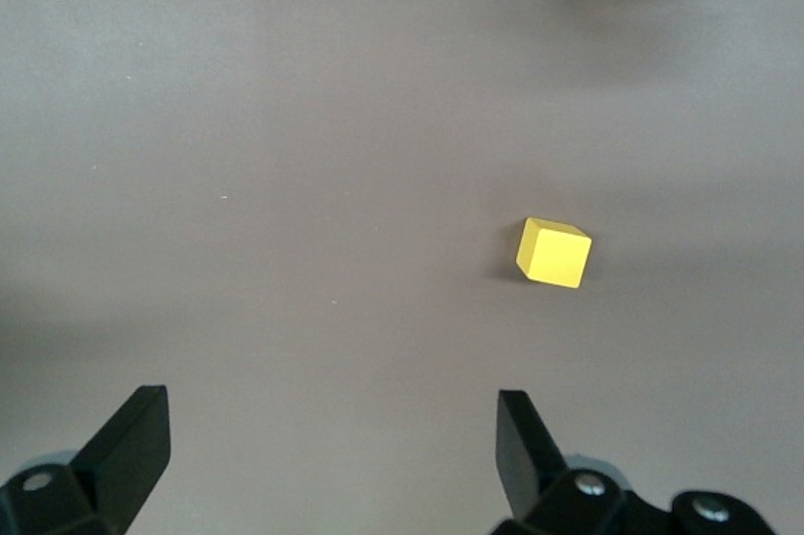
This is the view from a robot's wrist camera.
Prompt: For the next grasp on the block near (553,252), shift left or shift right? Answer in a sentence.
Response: Compared with the jaws, the block near (553,252) is off to the right.

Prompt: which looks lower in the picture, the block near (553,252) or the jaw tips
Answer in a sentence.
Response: The jaw tips are lower in the picture.

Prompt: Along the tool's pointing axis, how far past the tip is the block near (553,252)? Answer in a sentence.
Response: To be level with the block near (553,252), the gripper must still advance 13.6 in.

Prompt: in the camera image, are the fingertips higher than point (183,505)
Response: Yes.

